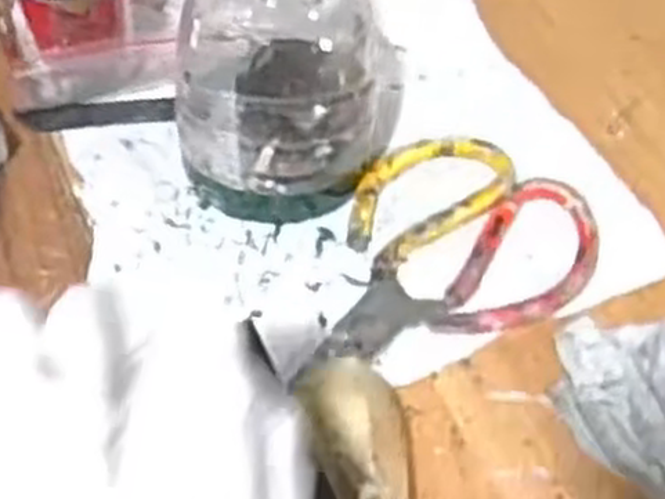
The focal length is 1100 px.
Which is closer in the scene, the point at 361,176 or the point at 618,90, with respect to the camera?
the point at 361,176

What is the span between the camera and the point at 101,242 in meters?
0.54

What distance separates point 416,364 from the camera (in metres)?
0.50

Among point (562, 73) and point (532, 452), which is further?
point (562, 73)

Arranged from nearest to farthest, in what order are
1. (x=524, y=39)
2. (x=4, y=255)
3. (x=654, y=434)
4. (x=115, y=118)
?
(x=654, y=434)
(x=4, y=255)
(x=115, y=118)
(x=524, y=39)

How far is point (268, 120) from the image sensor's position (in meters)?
0.50

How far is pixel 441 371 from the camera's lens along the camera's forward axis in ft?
1.63

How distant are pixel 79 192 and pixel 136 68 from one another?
9.1 centimetres

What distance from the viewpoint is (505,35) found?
654 mm

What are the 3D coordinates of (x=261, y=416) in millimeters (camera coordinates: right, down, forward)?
(-21, 49, 323)

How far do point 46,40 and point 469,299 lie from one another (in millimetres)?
253

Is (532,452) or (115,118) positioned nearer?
(532,452)

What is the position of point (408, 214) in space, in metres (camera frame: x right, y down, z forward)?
(0.038, -0.017, 0.556)

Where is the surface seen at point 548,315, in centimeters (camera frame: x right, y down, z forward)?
(10.0, 3.1, 51.3)

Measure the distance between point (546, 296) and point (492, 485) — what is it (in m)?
0.10

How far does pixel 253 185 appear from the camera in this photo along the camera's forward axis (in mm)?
532

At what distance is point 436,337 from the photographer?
507 millimetres

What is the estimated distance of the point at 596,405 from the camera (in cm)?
47.3

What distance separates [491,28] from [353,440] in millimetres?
329

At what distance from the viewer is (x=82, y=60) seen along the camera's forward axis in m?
0.58

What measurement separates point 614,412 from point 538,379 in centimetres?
4.1

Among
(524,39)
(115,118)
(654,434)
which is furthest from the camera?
(524,39)

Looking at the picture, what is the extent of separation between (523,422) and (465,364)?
37mm
